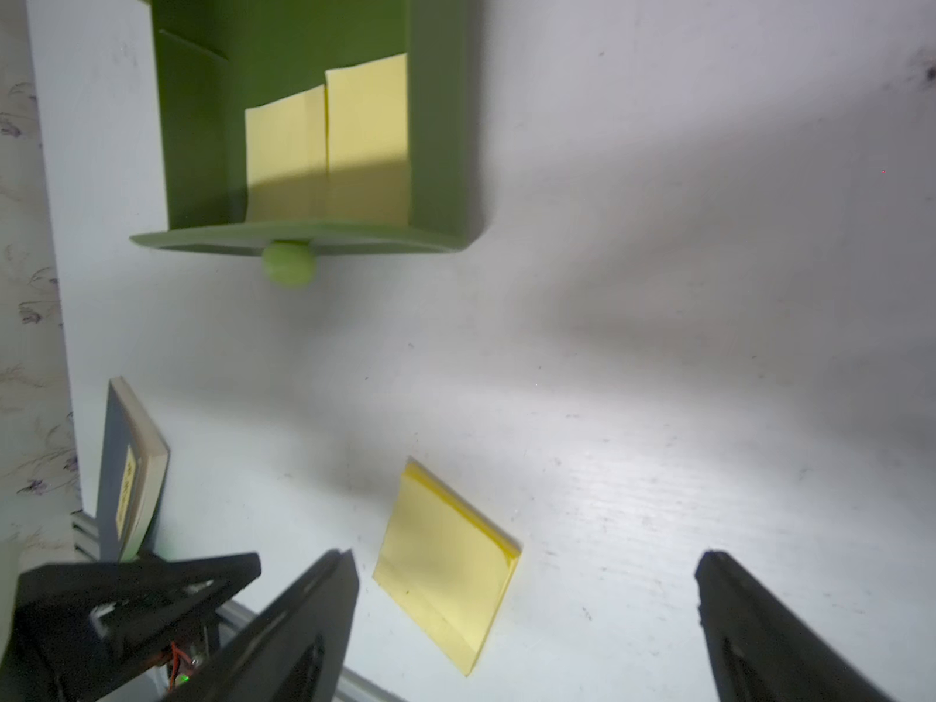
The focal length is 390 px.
**Question:** How far are the fingers' ends from the yellow sticky note at (449,559) in inches?
**Answer:** 5.2

